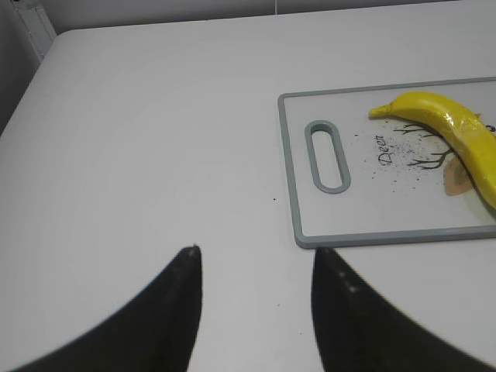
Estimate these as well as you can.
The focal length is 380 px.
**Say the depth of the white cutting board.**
about 394 mm

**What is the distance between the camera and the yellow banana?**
about 406 mm

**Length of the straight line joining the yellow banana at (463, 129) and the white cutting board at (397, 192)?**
about 99 mm

